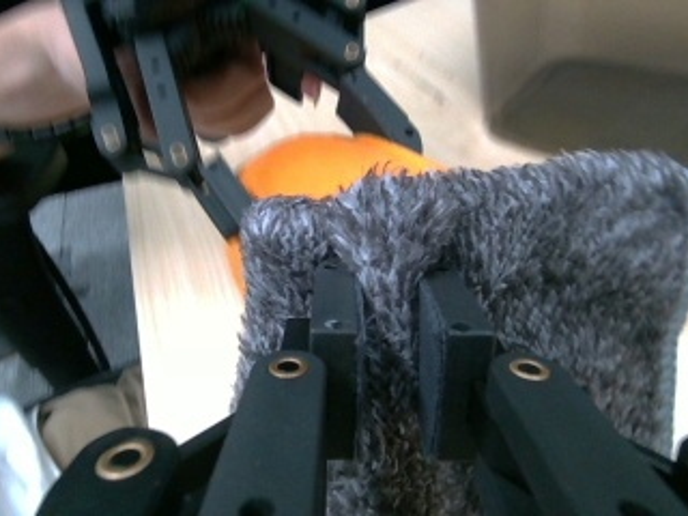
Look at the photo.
the container near x=633, y=87 depth from viewpoint (m): 0.334
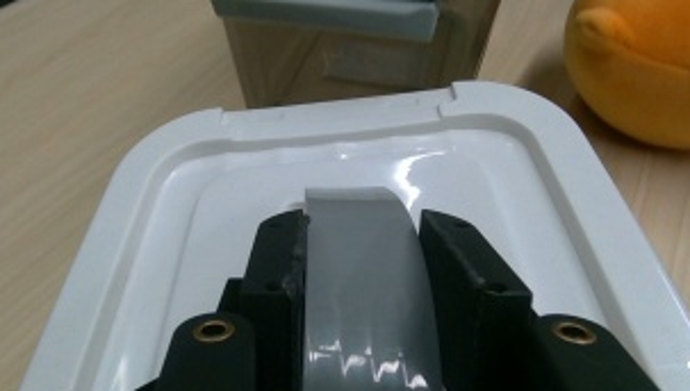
the spot at pixel x=677, y=28 depth from viewpoint (m): 0.246
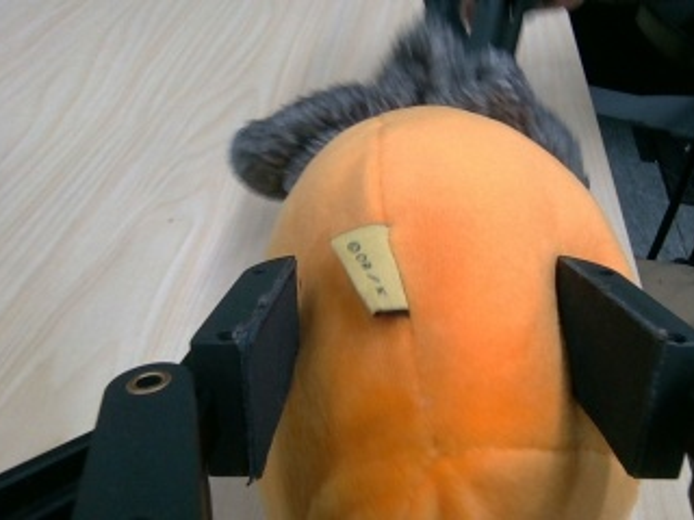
the small yellowish tag near x=367, y=265 depth from viewpoint (m): 0.087
